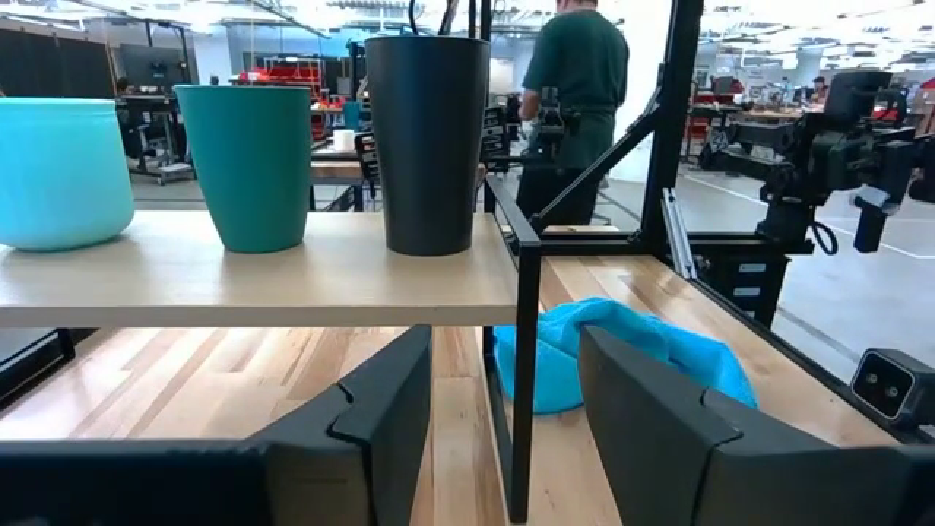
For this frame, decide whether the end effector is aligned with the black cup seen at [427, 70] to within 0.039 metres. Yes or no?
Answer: No.
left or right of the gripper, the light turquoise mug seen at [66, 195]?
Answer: I'd say left.
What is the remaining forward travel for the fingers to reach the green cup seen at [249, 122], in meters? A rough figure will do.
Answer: Approx. 0.18 metres.
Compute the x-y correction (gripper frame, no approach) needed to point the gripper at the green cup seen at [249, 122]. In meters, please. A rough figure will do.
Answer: Move 0.14 metres left and 0.04 metres up to align with the green cup seen at [249, 122].
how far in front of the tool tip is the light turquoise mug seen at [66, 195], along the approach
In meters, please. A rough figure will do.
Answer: Approximately 0.19 metres.
